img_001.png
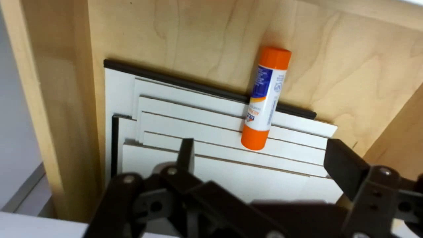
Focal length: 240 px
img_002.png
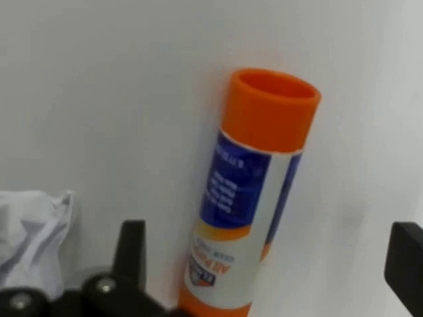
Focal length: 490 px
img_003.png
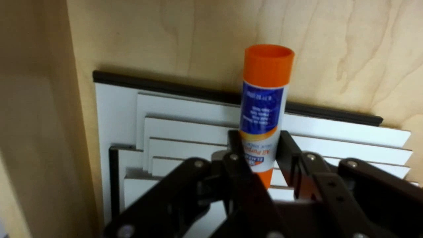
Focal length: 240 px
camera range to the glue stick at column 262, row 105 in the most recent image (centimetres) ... 14
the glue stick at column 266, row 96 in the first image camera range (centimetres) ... 24
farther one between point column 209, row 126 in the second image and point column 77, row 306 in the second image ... point column 209, row 126 in the second image
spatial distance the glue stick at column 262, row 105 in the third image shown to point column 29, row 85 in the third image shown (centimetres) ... 12
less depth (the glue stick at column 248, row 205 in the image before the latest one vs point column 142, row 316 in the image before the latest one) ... point column 142, row 316 in the image before the latest one
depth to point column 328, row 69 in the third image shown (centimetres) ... 19
